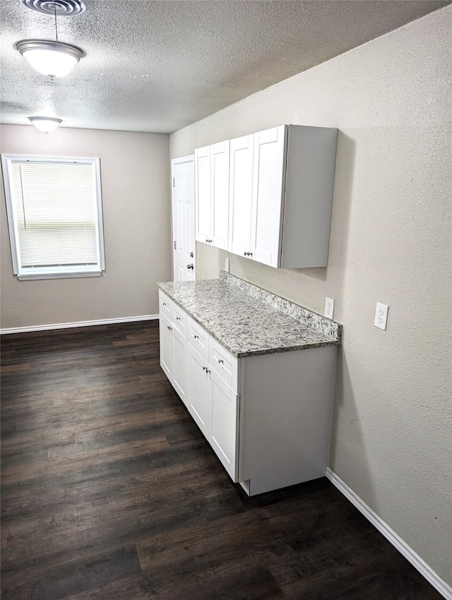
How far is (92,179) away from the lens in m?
5.36

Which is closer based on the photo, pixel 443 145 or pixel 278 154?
pixel 443 145

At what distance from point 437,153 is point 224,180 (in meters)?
1.63

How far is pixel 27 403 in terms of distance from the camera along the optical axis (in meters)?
3.57

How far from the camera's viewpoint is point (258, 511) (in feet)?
7.91

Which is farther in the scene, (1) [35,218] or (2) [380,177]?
(1) [35,218]

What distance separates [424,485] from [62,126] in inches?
199

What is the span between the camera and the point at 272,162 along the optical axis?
243cm

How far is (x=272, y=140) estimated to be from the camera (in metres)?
2.41

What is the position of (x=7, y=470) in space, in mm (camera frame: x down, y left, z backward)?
(1075, 1378, -2729)

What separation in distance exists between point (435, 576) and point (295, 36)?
2.53 meters

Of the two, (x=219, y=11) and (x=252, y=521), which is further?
(x=252, y=521)

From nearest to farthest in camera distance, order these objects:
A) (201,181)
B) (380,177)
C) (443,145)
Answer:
(443,145) < (380,177) < (201,181)

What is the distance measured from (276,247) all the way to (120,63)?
4.49 feet

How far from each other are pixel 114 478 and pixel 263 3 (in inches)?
102

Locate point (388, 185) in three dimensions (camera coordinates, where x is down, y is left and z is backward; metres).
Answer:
(-0.54, -0.76, -2.04)

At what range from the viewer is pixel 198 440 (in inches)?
122

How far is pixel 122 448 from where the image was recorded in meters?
2.98

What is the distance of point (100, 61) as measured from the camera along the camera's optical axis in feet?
8.01

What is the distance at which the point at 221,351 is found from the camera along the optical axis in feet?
8.27

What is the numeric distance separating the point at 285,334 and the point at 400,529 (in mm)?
1145

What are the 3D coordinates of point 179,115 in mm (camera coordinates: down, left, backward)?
(-1738, 435, -4074)

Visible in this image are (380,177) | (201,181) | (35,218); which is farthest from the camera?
(35,218)
